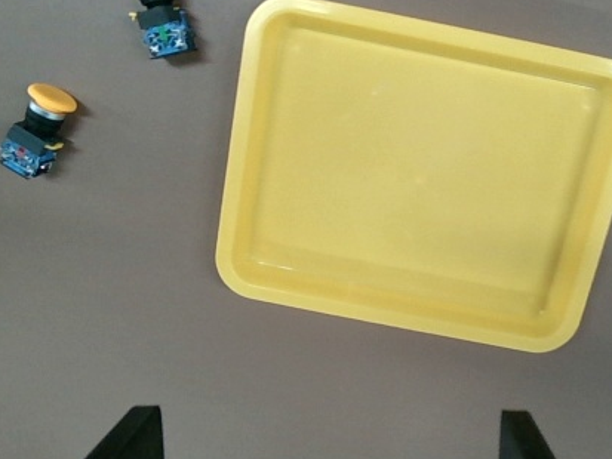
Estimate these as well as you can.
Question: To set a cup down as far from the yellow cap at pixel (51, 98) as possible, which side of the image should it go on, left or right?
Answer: right

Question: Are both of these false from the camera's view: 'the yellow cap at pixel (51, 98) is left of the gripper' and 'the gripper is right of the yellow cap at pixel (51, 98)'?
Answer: no

